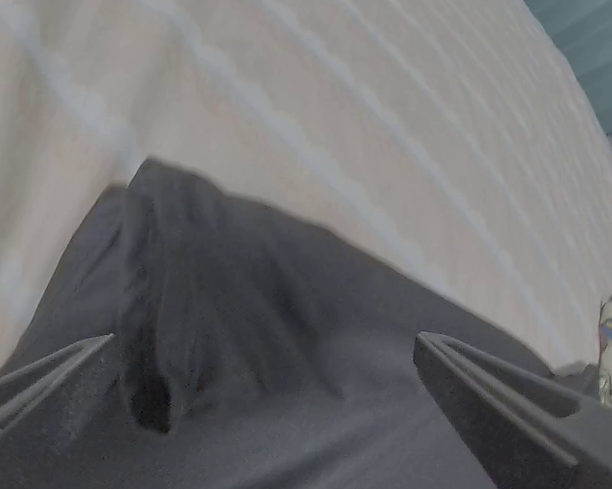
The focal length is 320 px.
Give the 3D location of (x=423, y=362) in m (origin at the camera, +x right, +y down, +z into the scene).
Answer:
(0.036, 0.037, 0.098)

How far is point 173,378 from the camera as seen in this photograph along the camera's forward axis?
12.3cm

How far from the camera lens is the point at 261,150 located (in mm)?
167

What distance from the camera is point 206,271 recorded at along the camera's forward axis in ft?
0.441

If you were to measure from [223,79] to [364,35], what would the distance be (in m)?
0.146

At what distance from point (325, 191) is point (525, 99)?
44.3cm

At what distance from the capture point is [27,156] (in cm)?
10.4

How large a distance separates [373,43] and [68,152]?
0.243 metres

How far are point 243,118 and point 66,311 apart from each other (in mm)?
127

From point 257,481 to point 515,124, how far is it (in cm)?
45.7

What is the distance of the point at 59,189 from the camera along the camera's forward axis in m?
0.112

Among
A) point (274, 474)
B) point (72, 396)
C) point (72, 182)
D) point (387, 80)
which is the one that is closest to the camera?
point (72, 396)

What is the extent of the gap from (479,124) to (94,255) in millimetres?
355

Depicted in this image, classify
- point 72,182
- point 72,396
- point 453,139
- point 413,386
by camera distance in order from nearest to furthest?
1. point 72,396
2. point 72,182
3. point 413,386
4. point 453,139

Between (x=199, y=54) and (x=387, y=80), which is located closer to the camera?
(x=199, y=54)

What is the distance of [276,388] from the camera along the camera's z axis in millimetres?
150

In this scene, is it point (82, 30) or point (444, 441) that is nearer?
point (82, 30)

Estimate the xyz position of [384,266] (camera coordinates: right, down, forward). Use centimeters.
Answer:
(4.6, 1.3, 19.1)

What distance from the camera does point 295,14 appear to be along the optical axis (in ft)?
0.651

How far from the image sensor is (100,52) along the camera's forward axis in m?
0.124

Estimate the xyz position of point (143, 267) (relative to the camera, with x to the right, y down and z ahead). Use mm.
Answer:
(-64, 11, 120)

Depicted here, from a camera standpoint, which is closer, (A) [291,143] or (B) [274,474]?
(B) [274,474]

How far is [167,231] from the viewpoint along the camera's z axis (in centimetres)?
12.7
